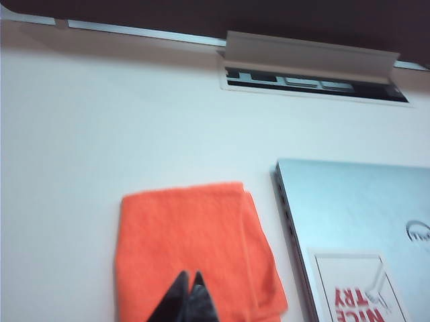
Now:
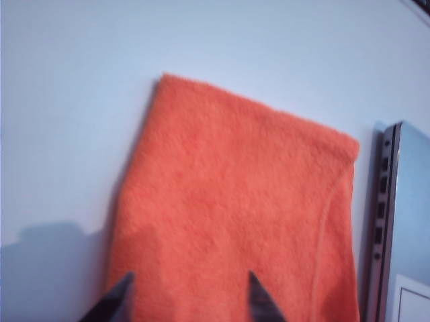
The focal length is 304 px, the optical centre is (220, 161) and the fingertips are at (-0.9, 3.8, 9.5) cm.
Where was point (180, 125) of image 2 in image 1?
[136, 216]
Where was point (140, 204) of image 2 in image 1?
[125, 262]
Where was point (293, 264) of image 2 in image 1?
[229, 266]
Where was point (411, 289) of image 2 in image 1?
[324, 254]
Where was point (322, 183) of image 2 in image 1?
[230, 213]
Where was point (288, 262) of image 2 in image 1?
[225, 266]
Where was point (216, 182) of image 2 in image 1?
[165, 237]
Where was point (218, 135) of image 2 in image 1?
[158, 213]
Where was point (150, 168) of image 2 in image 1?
[126, 243]
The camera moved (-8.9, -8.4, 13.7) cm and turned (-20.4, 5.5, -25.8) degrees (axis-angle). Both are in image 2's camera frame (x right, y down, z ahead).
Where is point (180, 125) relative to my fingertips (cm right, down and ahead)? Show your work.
Match in image 1: (136, 216)
Lens distortion: small
Corrected for the turn = (136, 216) rotated by (20.4, -5.5, 25.8) degrees = (110, 59)
Shift in x = 110 - 180 = -70 px
Pixels from centre = 110 - 220 = -110 px
Depth = (focal length · move right - pixels from centre · move ahead) / shift = (304 · (-8.9) - (-110) · 13.7) / (-70) = (-2705.6 - (-1507)) / (-70) = -1198.6 / (-70) = 17.1 cm
Right of the camera = (x - centre x) · depth / focal length = (180 - 220) · 17.1 / 304 = -2.2 cm
Down from the camera = (y - centre y) · depth / focal length = (125 - 161) · 17.1 / 304 = -2.0 cm
From the fingertips = (right, down, depth) - fingertips = (-2.2, -2.0, 17.1) - (-0.9, 3.8, 9.5) = (-1.3, -5.8, 7.6) cm
Would the fingertips close on that exact spot? no
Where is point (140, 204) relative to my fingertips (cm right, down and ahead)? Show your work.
Match in image 1: (125, 262)
Lens distortion: small
Corrected for the turn = (125, 262) rotated by (20.4, -5.5, 25.8) degrees = (84, 97)
Shift in y = 97 - 204 = -107 px
Pixels from centre = 97 - 161 = -64 px
Depth = (focal length · move down - pixels from centre · move ahead) / shift = (304 · (-8.4) - (-64) · 13.7) / (-107) = (-2553.6 - (-876.8)) / (-107) = -1676.8 / (-107) = 15.7 cm
Right of the camera = (x - centre x) · depth / focal length = (140 - 220) · 15.7 / 304 = -4.1 cm
Down from the camera = (y - centre y) · depth / focal length = (204 - 161) · 15.7 / 304 = 2.2 cm
From the fingertips = (right, down, depth) - fingertips = (-4.1, 2.2, 15.7) - (-0.9, 3.8, 9.5) = (-3.2, -1.6, 6.2) cm
Would the fingertips close on that exact spot? no
